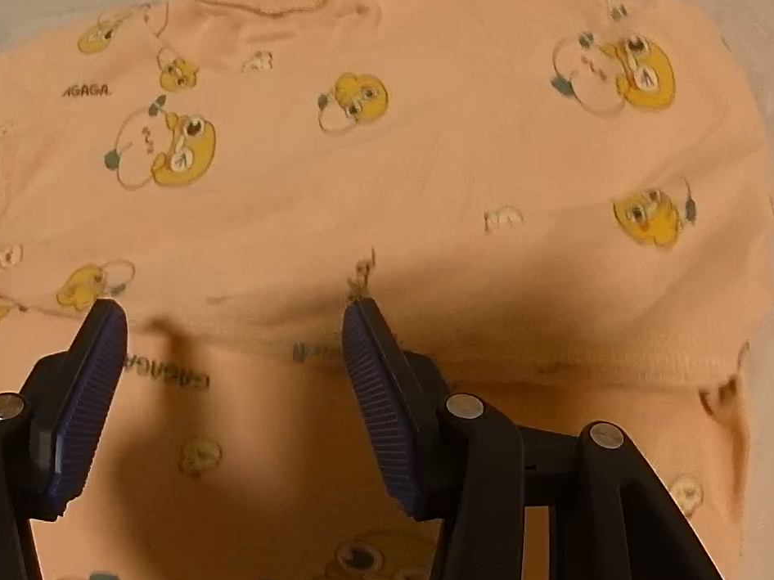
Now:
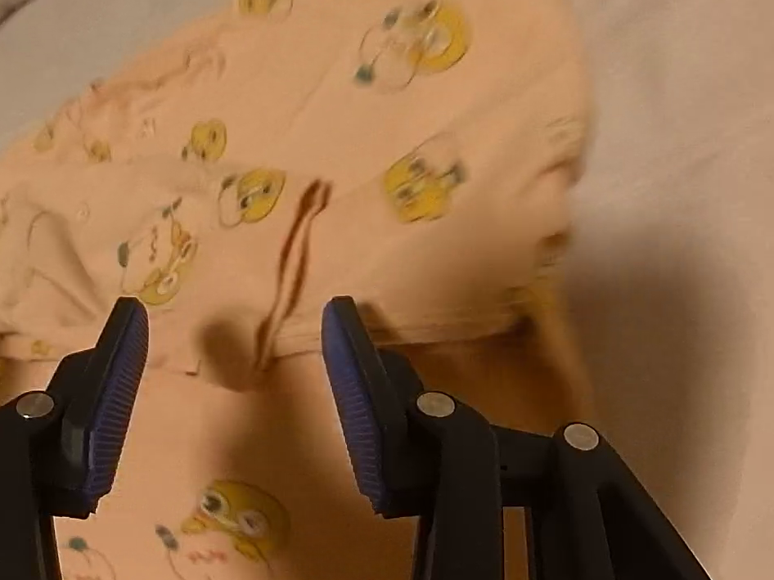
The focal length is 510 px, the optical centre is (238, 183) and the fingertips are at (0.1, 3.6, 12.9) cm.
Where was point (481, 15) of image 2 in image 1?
[684, 70]
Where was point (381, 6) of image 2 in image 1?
[574, 23]
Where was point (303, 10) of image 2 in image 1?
out of view
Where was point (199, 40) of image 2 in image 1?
out of view
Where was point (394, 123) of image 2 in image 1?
[603, 146]
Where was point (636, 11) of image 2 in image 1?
out of view
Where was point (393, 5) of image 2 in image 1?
[587, 27]
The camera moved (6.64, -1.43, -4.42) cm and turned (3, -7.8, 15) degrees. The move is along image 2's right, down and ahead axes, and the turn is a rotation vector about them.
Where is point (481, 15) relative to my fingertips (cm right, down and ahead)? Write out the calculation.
Same point in image 1: (684, 70)
Lens distortion: too large to triangulate
Depth by eye ≈ 14.8 cm
Right of the camera ≈ 8.0 cm
Down from the camera ≈ -5.5 cm
Offset = (right, down, depth) - fingertips = (8.0, -5.5, 14.8) - (0.1, 3.6, 12.9) = (7.9, -9.1, 1.9) cm
Is that point where the fingertips would close? no
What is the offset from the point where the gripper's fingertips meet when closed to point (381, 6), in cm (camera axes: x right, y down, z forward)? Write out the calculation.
Same point in image 1: (574, 23)
Lens distortion: too large to triangulate
Depth by eye ≈ 18.0 cm
Right of the camera ≈ 5.4 cm
Down from the camera ≈ -6.7 cm
Offset = (right, down, depth) - fingertips = (5.4, -6.7, 18.0) - (0.1, 3.6, 12.9) = (5.3, -10.3, 5.1) cm
Is that point where the fingertips would close? no
